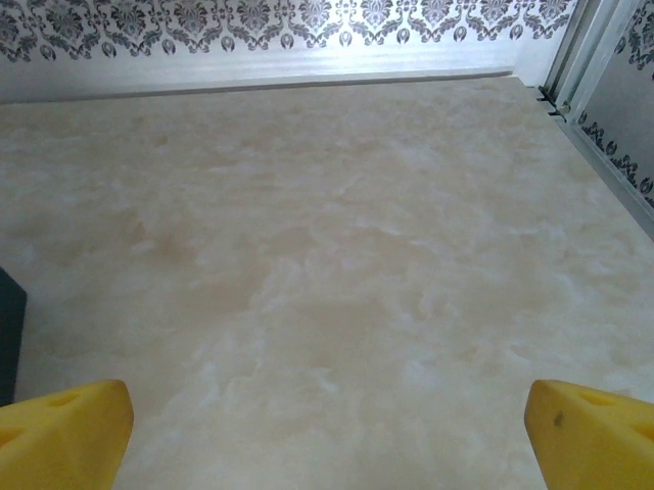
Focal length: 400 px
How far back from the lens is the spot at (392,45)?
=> 41.7cm
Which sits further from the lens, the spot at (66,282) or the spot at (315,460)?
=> the spot at (66,282)
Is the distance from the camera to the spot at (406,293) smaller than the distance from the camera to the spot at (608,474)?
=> no
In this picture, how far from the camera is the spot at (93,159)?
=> 34.9cm
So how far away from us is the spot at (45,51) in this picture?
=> 39.4cm
